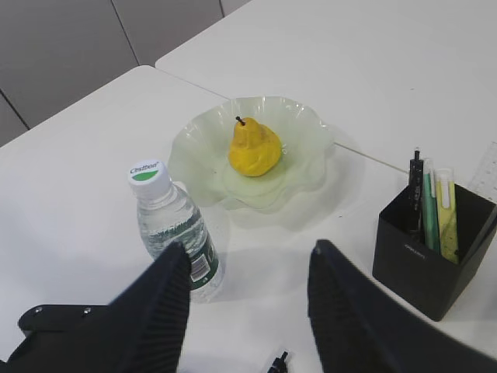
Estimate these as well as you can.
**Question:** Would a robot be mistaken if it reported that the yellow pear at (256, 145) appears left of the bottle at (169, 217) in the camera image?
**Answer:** yes

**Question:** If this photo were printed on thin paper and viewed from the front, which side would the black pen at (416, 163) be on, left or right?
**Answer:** right

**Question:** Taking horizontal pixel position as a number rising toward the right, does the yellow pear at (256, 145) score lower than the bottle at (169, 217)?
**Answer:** no

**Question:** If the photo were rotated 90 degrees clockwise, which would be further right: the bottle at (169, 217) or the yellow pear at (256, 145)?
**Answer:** the yellow pear

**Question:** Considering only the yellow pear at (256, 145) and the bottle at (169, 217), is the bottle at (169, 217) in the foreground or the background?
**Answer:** the foreground

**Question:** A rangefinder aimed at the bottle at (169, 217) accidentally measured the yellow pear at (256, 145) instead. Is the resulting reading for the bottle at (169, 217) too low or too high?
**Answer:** too high

